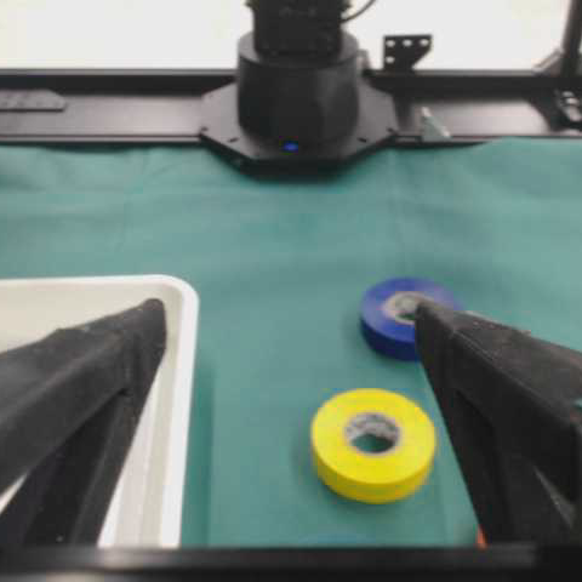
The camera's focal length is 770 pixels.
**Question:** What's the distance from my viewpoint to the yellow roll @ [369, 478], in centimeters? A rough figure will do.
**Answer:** 44 centimeters.

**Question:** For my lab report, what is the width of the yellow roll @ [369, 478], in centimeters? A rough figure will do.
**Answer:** 7 centimeters.

